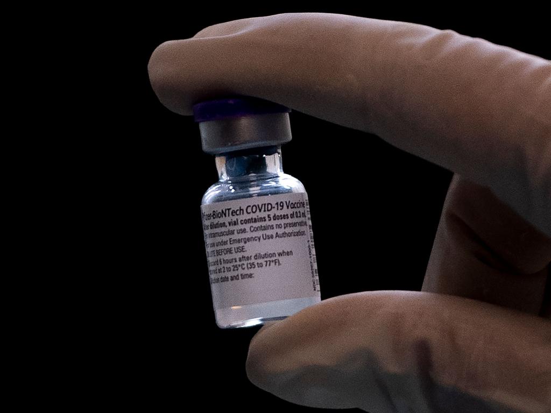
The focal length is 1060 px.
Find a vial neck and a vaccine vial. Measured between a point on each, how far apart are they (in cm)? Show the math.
Vial neck: at (249, 163), depth ~ 17.1 cm
Vaccine vial: at (254, 215), depth ~ 16.0 cm
Gap in the image plane ~ 0.8 cm
Depth gap = 17.1 - 16.0 = 1.1 cm
Straight-line distance = sqrt(gap in the image plane**2 + depth gap**2) = sqrt(0.8**2 + 1.1**2) = 1.4 cm
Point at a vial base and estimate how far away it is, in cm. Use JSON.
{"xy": [261, 312], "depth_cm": 16.6}
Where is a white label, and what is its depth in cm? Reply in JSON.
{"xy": [260, 250], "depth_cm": 16.0}
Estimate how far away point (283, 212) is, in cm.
16.2
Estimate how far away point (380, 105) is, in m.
0.148
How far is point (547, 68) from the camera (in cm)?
14.0
